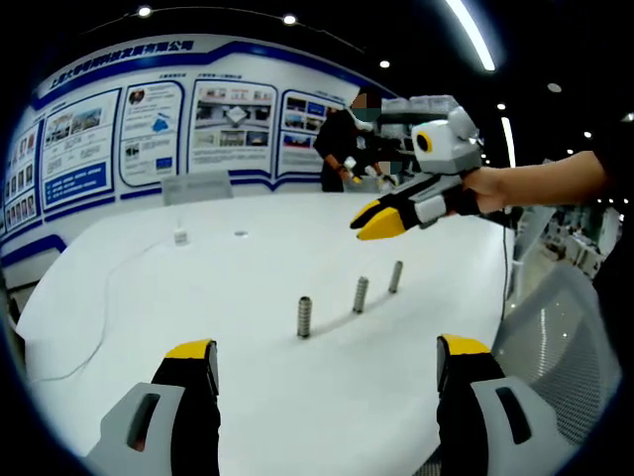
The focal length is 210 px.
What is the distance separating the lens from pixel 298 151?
92.53 inches

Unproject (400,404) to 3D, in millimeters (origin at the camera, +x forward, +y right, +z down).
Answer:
(153, 77, 160)

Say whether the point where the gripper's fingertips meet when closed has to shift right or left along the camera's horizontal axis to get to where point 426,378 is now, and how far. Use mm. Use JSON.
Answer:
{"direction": "right", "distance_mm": 113}

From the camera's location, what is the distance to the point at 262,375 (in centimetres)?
18.0

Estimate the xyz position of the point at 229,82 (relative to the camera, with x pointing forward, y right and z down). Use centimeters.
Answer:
(154.1, -96.9, -165.1)

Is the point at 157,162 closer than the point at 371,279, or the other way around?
the point at 371,279

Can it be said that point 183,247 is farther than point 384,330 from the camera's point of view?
Yes

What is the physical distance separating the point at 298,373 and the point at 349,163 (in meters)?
1.46

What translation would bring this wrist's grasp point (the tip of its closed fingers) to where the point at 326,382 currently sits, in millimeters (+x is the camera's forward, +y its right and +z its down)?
(66, 0, 84)

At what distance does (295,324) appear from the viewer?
259 millimetres

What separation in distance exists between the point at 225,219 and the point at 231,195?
560 mm

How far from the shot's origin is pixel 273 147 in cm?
215.3

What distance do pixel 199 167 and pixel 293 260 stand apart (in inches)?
76.16

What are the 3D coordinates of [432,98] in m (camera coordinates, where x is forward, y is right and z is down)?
(1.840, 1.318, -1.738)

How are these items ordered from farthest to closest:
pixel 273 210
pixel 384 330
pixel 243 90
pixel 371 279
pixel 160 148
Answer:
pixel 243 90
pixel 160 148
pixel 273 210
pixel 371 279
pixel 384 330

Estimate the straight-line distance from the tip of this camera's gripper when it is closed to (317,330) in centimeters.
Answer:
14.8

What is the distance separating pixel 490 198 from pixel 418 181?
3.95 inches

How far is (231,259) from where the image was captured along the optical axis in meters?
0.41

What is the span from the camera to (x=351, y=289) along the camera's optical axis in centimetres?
35.1

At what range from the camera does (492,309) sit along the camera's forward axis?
0.29 meters

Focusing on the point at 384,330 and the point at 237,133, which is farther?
the point at 237,133

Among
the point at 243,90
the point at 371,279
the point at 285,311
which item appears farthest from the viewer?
the point at 243,90

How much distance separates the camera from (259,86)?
174.5 cm

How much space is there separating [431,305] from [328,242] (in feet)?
1.01

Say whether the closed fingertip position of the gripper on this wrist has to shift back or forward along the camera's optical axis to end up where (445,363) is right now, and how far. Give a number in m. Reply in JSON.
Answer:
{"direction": "back", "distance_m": 0.040}

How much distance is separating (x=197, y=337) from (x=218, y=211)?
0.66m

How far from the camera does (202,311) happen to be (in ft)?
0.83
